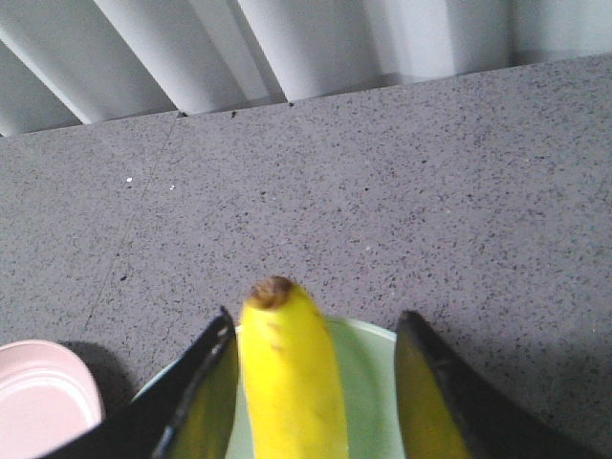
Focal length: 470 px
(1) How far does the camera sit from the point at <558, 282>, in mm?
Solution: 276 mm
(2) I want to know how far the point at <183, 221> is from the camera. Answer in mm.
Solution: 416 mm
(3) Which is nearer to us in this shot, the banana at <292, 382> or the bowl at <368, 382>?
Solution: the banana
